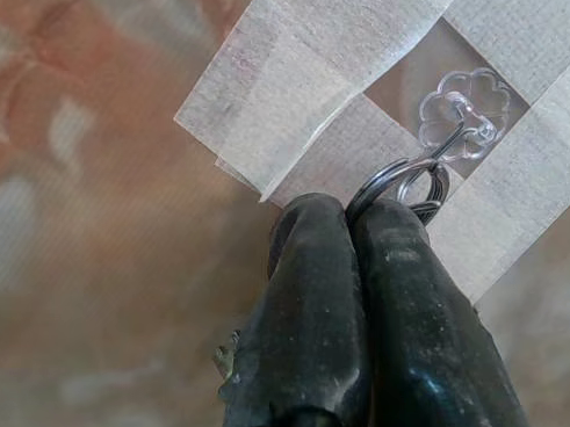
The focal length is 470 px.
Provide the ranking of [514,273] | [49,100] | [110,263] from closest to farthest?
[49,100]
[110,263]
[514,273]

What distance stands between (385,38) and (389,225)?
44 mm

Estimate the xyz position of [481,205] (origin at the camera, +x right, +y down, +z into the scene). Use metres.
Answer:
(0.055, -0.002, 0.130)

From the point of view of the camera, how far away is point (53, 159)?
10.7cm

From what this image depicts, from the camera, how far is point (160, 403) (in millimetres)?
151

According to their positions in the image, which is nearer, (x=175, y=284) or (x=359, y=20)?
(x=359, y=20)

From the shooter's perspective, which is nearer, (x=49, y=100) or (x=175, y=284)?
(x=49, y=100)

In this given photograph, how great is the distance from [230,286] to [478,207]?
2.88 inches

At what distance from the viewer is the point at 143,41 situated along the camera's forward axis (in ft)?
0.32

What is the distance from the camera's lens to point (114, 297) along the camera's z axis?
0.418 ft

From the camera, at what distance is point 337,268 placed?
67mm

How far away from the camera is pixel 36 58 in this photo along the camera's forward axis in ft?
0.32

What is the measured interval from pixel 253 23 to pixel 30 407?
0.418ft

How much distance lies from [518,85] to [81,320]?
0.13m

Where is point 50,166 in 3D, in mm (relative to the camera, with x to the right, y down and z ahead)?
(-53, -11, 107)

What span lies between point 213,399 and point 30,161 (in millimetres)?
92

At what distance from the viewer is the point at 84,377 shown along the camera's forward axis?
140 millimetres

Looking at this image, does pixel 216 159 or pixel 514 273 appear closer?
pixel 216 159

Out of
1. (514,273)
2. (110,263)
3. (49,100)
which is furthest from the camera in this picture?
(514,273)

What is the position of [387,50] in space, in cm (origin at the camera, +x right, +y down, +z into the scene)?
(2.3, -3.8, 10.5)

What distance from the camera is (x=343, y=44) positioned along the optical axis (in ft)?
0.34

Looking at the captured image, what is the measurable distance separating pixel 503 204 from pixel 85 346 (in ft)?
0.41

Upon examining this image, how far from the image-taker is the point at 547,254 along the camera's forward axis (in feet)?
0.47
